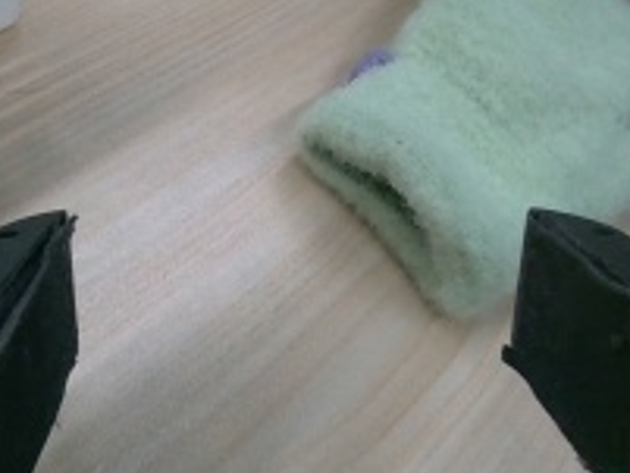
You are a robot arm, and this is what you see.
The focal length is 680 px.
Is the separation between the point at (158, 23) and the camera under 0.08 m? No.
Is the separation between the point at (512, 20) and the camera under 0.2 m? Yes.
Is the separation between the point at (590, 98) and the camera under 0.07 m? No.
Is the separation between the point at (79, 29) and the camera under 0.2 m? Yes.
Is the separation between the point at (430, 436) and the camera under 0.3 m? Yes.
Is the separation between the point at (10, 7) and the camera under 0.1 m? No.
